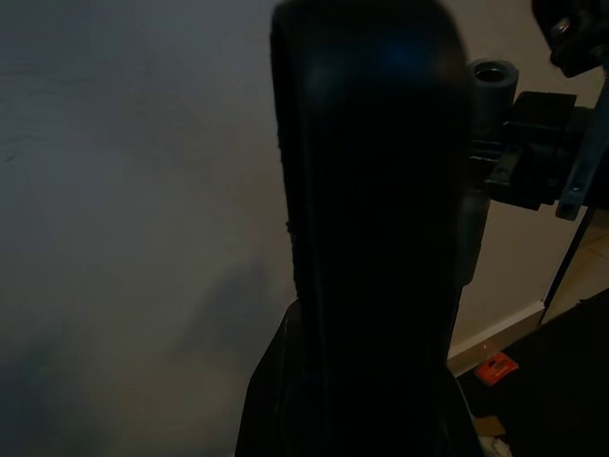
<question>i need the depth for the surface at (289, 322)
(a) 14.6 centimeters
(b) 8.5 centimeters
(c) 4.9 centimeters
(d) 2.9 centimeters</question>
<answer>b</answer>
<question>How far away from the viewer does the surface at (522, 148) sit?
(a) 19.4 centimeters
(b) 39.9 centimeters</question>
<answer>a</answer>
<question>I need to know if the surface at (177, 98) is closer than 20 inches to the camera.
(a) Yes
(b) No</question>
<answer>a</answer>
